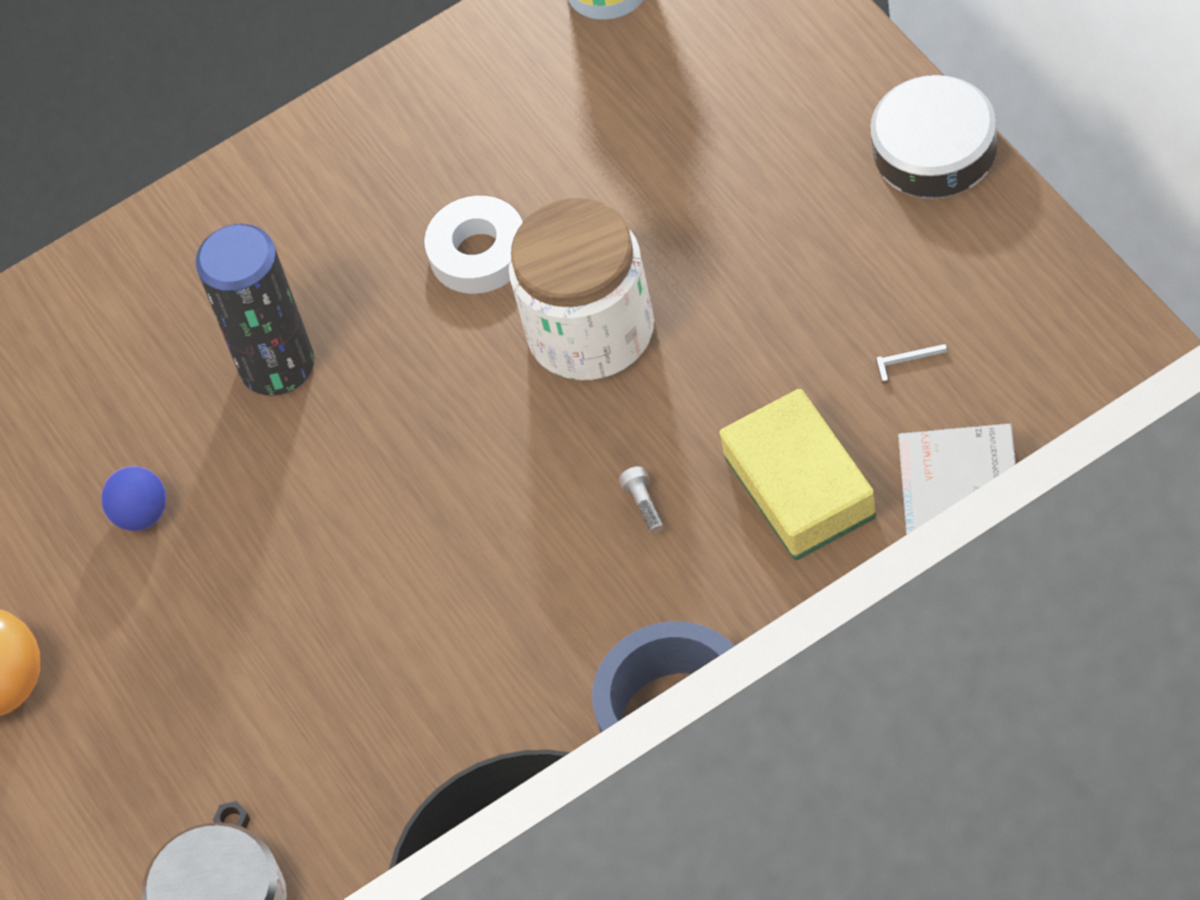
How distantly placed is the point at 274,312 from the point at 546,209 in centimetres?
19.1

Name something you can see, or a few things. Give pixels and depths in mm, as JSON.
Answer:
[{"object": "can", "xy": [255, 309], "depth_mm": 2227}]

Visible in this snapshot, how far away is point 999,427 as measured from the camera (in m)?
2.191

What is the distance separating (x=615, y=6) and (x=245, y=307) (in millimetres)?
397

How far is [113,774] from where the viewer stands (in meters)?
2.177

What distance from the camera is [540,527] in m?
2.232

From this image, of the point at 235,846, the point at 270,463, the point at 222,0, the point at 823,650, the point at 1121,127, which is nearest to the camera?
the point at 823,650

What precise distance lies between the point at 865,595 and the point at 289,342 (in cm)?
80.2

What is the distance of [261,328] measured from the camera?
224.6 cm

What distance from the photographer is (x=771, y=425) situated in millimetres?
2210

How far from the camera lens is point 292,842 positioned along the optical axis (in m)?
2.133

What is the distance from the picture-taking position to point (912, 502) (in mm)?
2170

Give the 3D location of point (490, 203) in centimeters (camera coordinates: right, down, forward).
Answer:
(-7.6, -17.0, 235.5)

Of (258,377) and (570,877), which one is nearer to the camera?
(570,877)

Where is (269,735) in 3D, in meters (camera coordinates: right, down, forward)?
(-0.211, 0.182, 2.176)

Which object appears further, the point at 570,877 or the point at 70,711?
the point at 70,711

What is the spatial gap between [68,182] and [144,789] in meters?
1.511

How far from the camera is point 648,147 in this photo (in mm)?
2386
